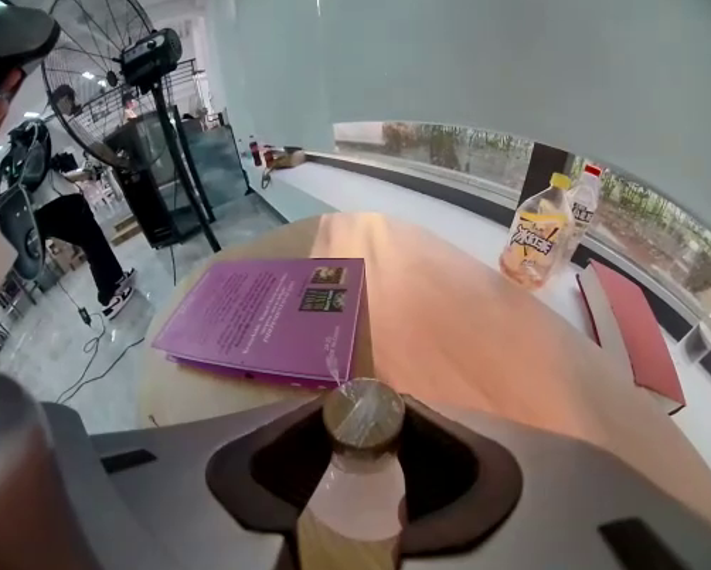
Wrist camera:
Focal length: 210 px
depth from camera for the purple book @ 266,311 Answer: 21.8 centimetres
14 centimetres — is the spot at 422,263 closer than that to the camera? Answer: No
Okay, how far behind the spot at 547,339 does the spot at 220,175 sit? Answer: 177.0 centimetres
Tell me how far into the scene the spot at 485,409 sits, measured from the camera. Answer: 15.0 centimetres
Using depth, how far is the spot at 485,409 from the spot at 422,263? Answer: 21.3 centimetres
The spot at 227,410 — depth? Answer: 16.8 centimetres
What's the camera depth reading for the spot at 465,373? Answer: 17.7 centimetres
